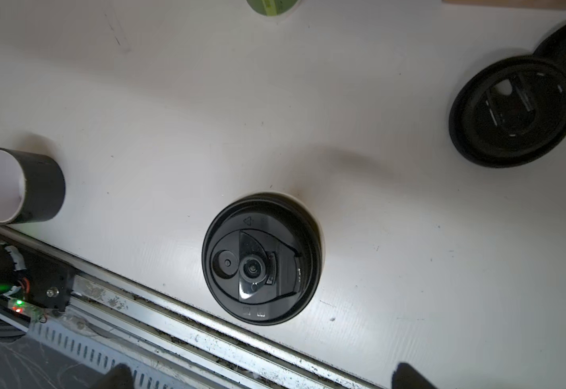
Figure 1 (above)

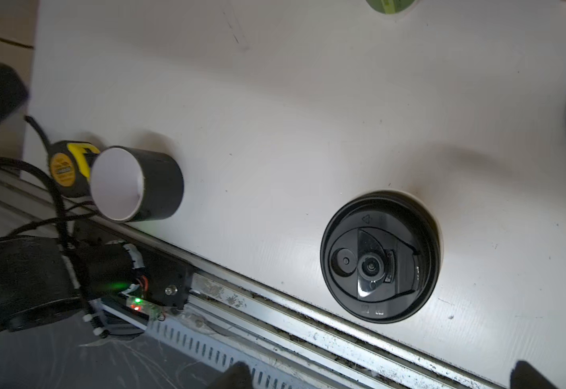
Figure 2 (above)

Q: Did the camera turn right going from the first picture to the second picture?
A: no
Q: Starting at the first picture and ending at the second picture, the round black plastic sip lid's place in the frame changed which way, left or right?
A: right
